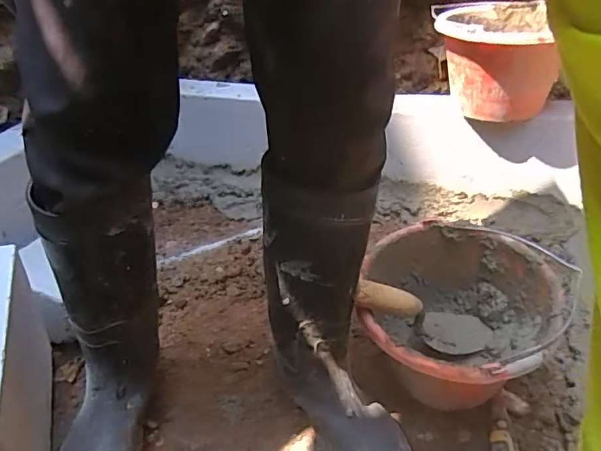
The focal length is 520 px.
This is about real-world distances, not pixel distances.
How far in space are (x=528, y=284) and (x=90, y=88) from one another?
582mm

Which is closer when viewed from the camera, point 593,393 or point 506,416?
point 593,393

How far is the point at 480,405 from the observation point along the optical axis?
712mm

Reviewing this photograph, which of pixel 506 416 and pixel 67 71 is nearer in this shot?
pixel 67 71

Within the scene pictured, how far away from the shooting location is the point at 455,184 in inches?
42.34

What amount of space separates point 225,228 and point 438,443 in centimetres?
61.2

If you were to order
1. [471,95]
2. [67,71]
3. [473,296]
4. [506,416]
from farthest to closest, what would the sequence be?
1. [471,95]
2. [473,296]
3. [506,416]
4. [67,71]

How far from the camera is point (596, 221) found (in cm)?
21.5

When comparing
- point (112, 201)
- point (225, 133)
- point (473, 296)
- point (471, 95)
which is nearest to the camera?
point (112, 201)

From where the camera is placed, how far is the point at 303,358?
0.633 m

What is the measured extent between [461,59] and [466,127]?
0.165 metres

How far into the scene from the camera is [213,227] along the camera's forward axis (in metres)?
1.111

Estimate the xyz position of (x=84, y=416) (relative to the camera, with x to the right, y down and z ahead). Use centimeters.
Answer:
(-26.9, 23.9, 64.2)

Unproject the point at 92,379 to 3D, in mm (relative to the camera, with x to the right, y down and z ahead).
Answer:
(-267, 197, 660)

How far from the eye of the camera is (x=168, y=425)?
71.1cm

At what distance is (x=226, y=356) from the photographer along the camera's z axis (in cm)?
81.4

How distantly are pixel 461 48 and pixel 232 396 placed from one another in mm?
735

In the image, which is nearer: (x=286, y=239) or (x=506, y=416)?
(x=286, y=239)

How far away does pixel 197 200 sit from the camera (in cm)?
117.9

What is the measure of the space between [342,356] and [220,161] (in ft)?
2.291

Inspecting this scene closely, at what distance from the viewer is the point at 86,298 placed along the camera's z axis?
54.8 cm

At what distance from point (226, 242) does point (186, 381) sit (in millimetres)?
339

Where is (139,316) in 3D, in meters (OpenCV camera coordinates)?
(-0.198, 0.112, 0.636)
